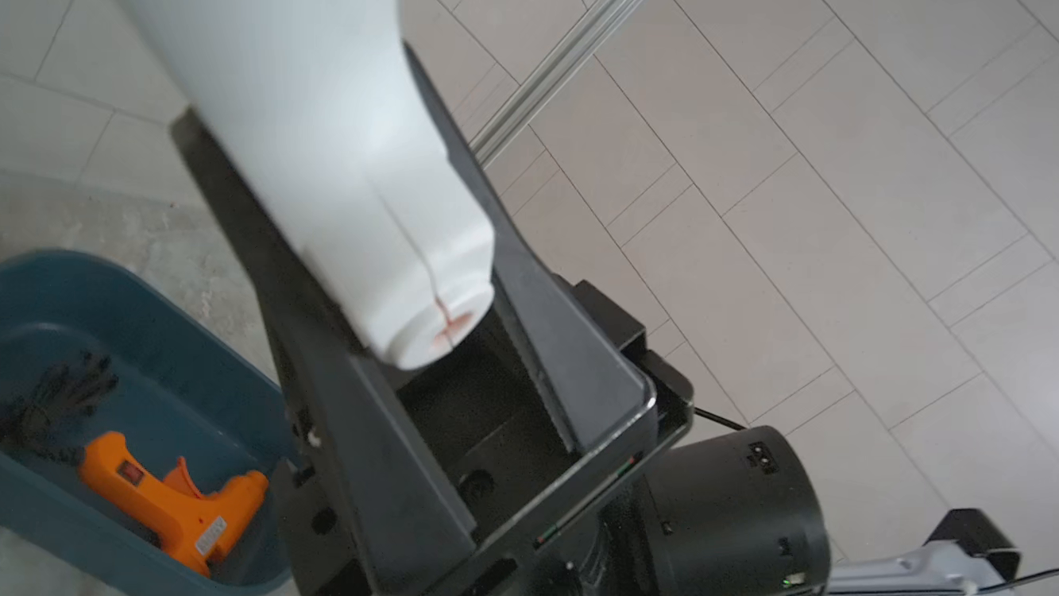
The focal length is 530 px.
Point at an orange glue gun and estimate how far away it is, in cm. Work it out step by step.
Location: (197, 523)
Edge pixels: (92, 441), (242, 530)
Span in the image = sqrt((242 - 92)^2 + (530 - 441)^2) = 174 px
Real span: about 11.0 cm
Distance = focal length * real span / span in the image = 530 * 11.0 / 174 = 33.5 cm
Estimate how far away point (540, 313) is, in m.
0.100
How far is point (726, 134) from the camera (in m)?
0.709
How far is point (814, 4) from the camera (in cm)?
66.3
